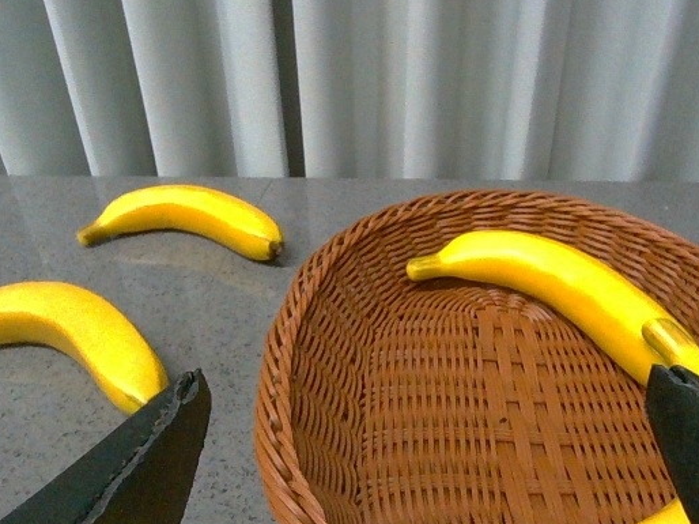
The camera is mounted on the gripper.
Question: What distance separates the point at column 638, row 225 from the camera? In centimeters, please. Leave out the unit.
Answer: 35.3

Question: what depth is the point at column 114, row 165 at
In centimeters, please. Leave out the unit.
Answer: 64.6

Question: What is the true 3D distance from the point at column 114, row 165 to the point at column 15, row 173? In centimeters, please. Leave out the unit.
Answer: 12.1

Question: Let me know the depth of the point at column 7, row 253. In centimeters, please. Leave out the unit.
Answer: 47.7

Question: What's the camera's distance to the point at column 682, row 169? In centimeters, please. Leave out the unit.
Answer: 60.9

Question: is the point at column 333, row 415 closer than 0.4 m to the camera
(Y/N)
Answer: Y

